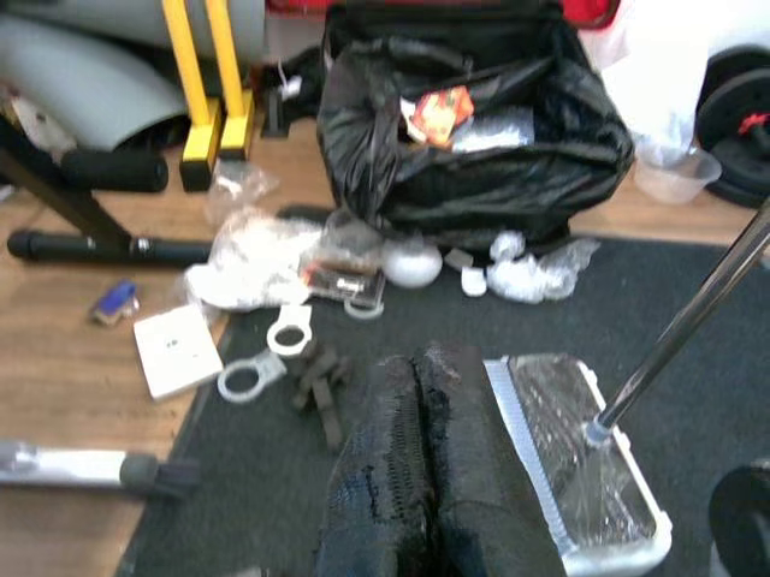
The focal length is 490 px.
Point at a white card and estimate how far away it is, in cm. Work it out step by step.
Position in the image: (176, 349)
Opposite edges: (141, 362), (211, 339)
Span in the image = √((211 − 141)² + (362 − 339)²) = 74 px
True span ≈ 9.6 cm
Depth = focal length × true span ÷ span in the image = 490 × 9.6 ÷ 74 = 63.6 cm
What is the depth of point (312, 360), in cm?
60.7
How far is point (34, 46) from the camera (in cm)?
89.2
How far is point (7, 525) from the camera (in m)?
0.527
